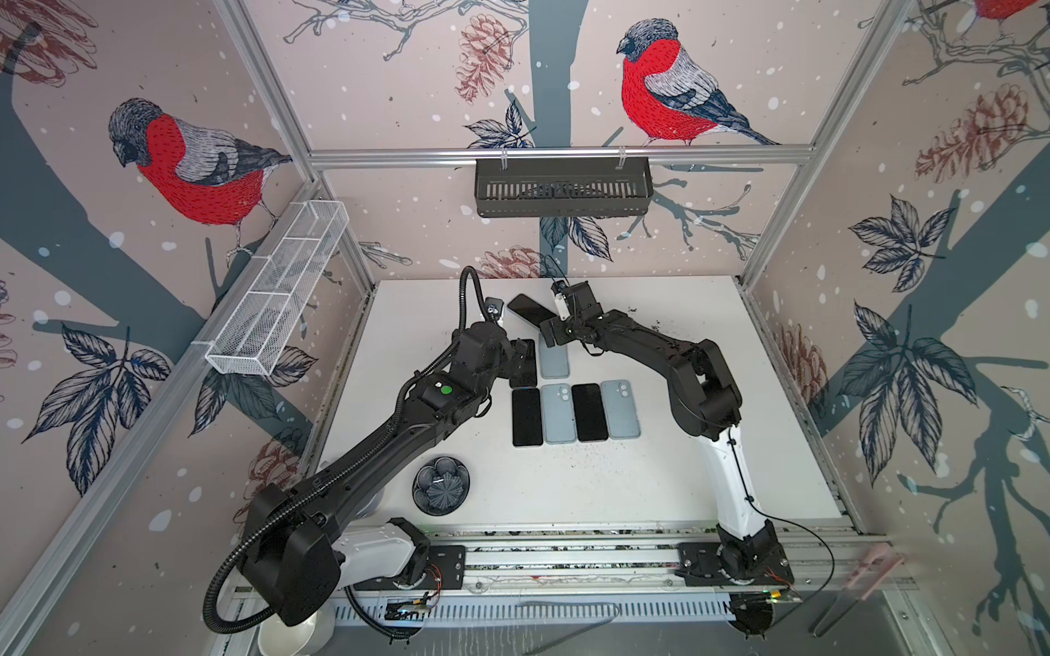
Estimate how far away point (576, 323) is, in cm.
88.8
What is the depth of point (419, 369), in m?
0.598
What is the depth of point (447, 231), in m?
1.162
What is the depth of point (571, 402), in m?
0.968
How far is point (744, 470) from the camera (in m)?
0.632
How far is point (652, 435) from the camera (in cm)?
92.0
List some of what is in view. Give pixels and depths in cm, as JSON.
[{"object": "black phone right side", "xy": [587, 403], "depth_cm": 96.9}, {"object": "dark flower-shaped dish", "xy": [440, 486], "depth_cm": 83.7}]
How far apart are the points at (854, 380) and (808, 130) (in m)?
0.584
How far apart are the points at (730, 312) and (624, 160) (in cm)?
56.3
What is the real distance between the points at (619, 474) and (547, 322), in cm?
37.6
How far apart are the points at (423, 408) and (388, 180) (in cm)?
72.4
